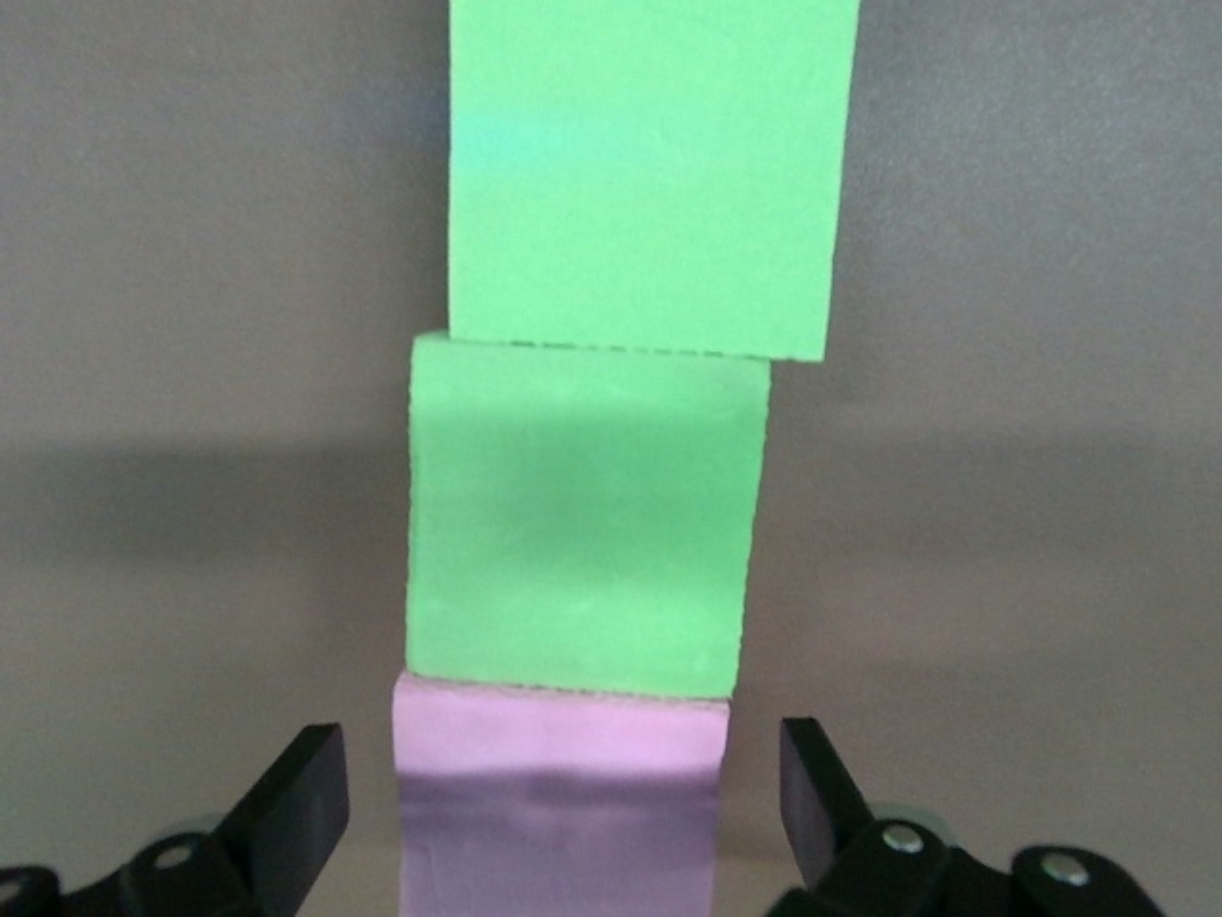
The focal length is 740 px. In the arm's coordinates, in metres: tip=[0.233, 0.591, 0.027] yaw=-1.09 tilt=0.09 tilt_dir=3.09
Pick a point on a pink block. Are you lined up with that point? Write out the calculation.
Pink block: at (558, 805)
Going straight down, the gripper lands at: (567, 730)
Offset right in the image ≈ 0.000 m
Offset up in the image ≈ -0.004 m
Image right, in the arm's axes = (cos(yaw), sin(yaw)) = (cos(-1.09), sin(-1.09)) = (0.462, -0.887)
Image up, in the arm's axes = (-sin(yaw), cos(yaw)) = (0.887, 0.462)
Move = offset right * image right + offset up * image up = 0.000 * (0.462, -0.887) + (-0.004) * (0.887, 0.462) = (-0.004, -0.002) m
New position = tip + move = (0.233, 0.591) + (-0.004, -0.002) = (0.229, 0.589) m
Distance to move = sqrt((-0.004)^2 + (-0.002)^2) = 0.004 m
Lined up (within 0.02 m)? 0.004 < 0.02, so yes
